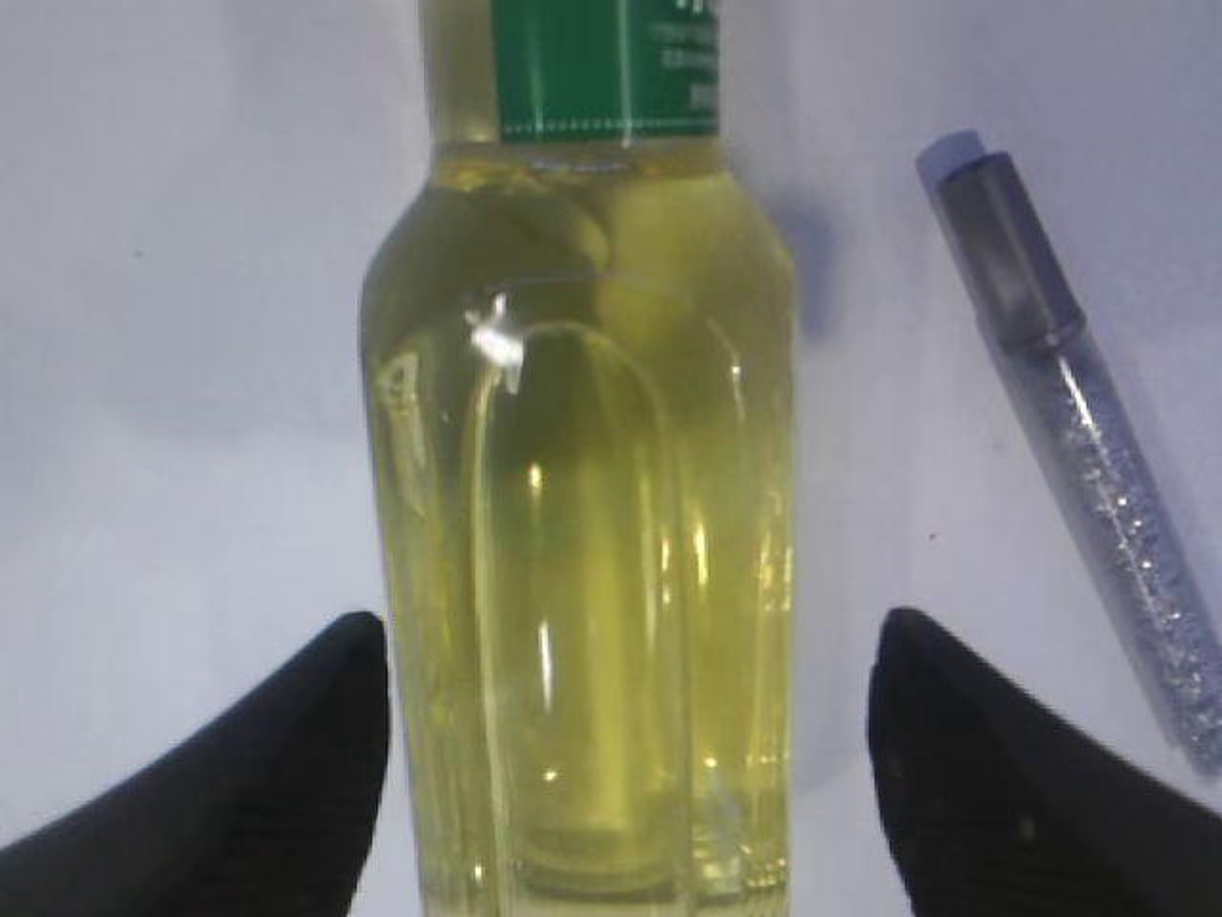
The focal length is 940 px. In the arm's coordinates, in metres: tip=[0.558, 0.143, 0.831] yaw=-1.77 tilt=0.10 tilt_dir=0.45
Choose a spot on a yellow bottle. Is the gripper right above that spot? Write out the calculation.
Yellow bottle: at (583, 575)
Going straight down, the gripper lands at: (644, 496)
Error right in the image ≈ -0.007 m
Error up in the image ≈ 0.010 m (measured in the arm's xy plane; from this camera angle, the point appears below the landing spot)
Image right, in the arm's axes = (cos(yaw), sin(yaw)) = (cos(-1.77), sin(-1.77)) = (-0.198, -0.980)
Image up, in the arm's axes = (-sin(yaw), cos(yaw)) = (0.980, -0.198)
Move = error right × image right + error up × image up = -0.007 × (-0.198, -0.980) + 0.010 × (0.980, -0.198) = (0.011, 0.005) m
Goal = tip + move = (0.558, 0.143) + (0.011, 0.005) = (0.569, 0.148) m
Distance to move = √(0.011² + 0.005²) = 0.012 m
Lined up (within 0.02 m)? 0.012 < 0.02, so yes
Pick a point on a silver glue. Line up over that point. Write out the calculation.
Silver glue: at (1098, 449)
Going straight down, the gripper lands at: (644, 496)
Error right in the image ≈ 0.079 m
Error up in the image ≈ 0.015 m
Image right, in the arm's axes = (cos(yaw), sin(yaw)) = (cos(-1.77), sin(-1.77)) = (-0.198, -0.980)
Image up, in the arm's axes = (-sin(yaw), cos(yaw)) = (0.980, -0.198)
Move = error right × image right + error up × image up = 0.079 × (-0.198, -0.980) + 0.015 × (0.980, -0.198) = (-0.001, -0.080) m
Goal = tip + move = (0.558, 0.143) + (-0.001, -0.080) = (0.557, 0.063) m
Distance to move = √((-0.001)² + (-0.080)²) = 0.080 m
Already lined up (within 0.02 m)? 0.080 ≥ 0.02, so no
